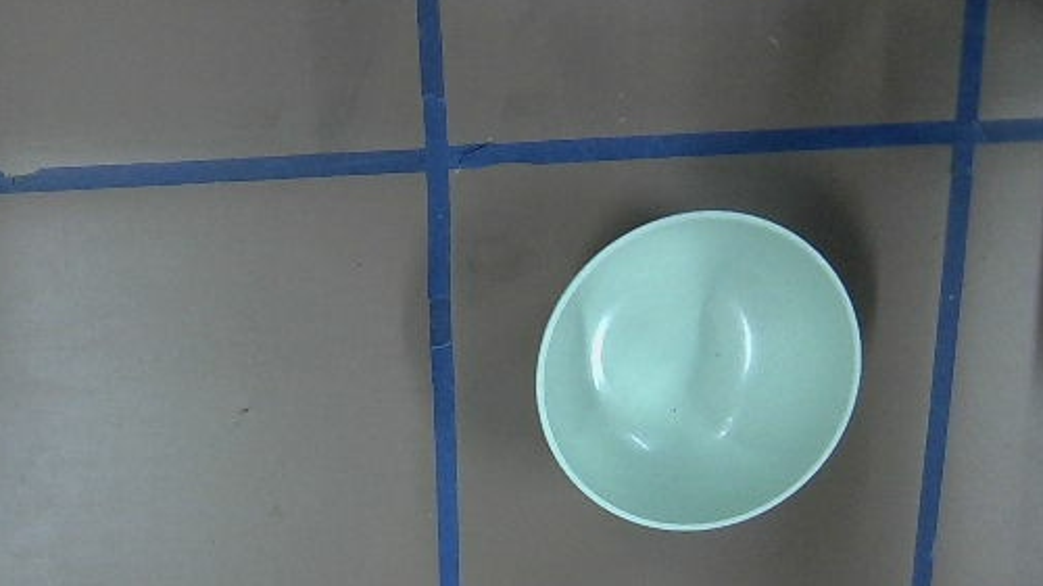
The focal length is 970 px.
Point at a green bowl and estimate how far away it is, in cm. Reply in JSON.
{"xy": [699, 370], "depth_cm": 45.1}
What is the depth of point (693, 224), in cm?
39.7
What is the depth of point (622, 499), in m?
0.419
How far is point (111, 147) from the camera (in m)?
0.423
